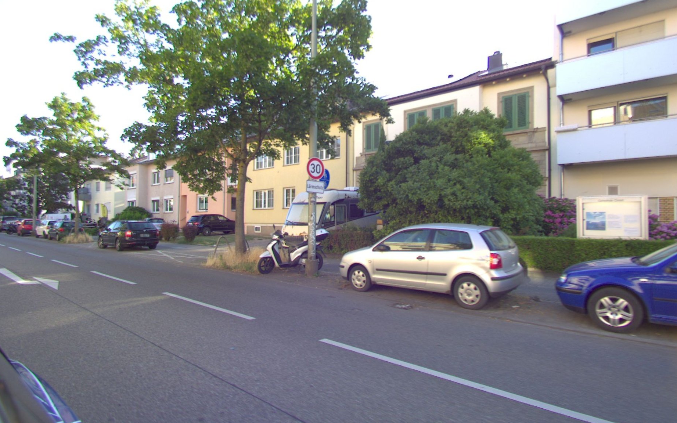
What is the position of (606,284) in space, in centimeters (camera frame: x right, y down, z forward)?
(379, 100, 523)

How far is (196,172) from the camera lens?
15821 millimetres

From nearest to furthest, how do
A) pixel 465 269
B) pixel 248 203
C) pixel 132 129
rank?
pixel 465 269 < pixel 132 129 < pixel 248 203

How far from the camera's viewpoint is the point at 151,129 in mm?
14140

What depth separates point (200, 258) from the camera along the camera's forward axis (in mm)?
15074

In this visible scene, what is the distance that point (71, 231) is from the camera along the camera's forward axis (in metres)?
24.3

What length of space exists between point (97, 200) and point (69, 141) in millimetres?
36470

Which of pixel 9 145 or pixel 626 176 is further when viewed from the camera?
pixel 9 145

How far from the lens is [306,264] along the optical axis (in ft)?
33.5

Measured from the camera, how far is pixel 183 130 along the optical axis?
1265 cm

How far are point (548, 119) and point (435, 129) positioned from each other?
23.8 ft

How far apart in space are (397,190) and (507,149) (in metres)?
4.01

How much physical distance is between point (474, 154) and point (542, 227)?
126 inches

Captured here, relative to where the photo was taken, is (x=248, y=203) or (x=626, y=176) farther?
(x=248, y=203)

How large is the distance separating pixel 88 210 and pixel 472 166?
6243cm

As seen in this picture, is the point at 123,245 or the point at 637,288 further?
the point at 123,245

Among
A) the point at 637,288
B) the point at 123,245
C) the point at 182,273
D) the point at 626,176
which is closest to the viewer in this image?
the point at 637,288

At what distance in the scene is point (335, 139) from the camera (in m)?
12.2

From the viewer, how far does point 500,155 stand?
36.1 feet

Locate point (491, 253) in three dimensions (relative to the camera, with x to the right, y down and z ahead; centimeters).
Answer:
(263, 71, 634)

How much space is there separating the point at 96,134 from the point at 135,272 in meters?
18.7

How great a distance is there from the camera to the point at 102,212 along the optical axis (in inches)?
1849

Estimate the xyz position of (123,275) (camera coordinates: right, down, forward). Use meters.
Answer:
(-5.81, 1.69, 9.84)
